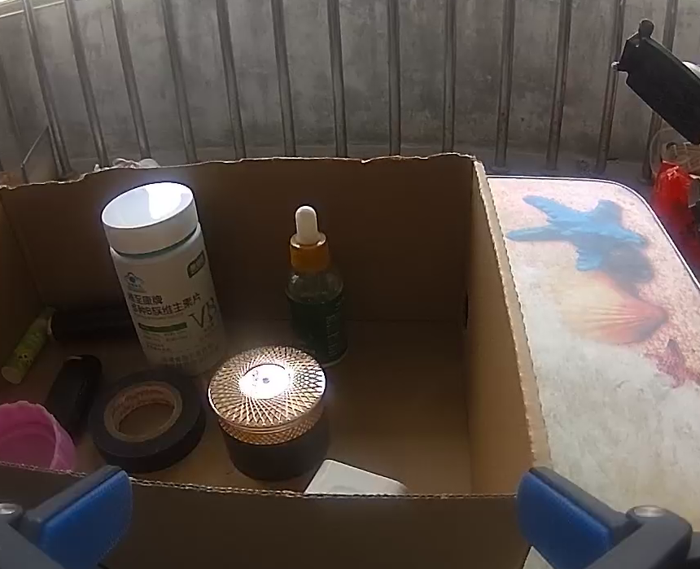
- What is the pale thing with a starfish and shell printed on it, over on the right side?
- A tabletop with a beach design
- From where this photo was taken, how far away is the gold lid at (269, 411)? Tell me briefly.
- It's roughly 281 mm from the lens.
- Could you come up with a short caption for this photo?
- A robot gripper's view of everyday odds and ends in an open cardboard box.
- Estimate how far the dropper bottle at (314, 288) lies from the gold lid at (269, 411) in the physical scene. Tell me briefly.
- Looks like 84 mm.
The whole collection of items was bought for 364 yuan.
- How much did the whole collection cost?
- 364 yuan
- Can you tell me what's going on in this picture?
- An open cardboard box holds a white supplement bottle, a dropper bottle, a roll of dark tape, a jar with a shiny gold lid and other small items, with blue-tipped gripper jaws in front and metal bars behind.
